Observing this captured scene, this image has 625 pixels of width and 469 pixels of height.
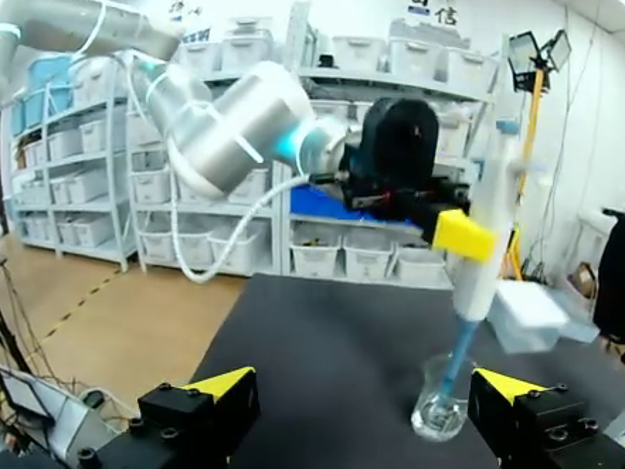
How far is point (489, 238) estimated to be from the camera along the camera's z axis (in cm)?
16.3

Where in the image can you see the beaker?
(441, 404)

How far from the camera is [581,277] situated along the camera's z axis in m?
1.52

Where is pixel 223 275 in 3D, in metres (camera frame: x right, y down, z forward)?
(-0.651, 0.280, 2.087)

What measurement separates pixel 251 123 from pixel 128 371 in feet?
4.79

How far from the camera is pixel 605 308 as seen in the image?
0.94m

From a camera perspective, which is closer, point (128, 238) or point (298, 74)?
point (298, 74)

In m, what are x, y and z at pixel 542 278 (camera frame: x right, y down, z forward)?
(1.967, 0.339, 2.011)

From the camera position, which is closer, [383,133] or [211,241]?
[383,133]

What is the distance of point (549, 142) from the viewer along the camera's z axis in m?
1.72

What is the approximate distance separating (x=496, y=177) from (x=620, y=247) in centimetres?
159.2

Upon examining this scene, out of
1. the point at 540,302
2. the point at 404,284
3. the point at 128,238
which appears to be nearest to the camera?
the point at 540,302

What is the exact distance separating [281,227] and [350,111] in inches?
31.14

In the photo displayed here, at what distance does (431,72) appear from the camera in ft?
4.62

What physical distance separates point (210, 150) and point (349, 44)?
5.081ft

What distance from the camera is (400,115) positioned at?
0.23 m

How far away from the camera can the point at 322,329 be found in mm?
432

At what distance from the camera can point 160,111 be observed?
37.9cm
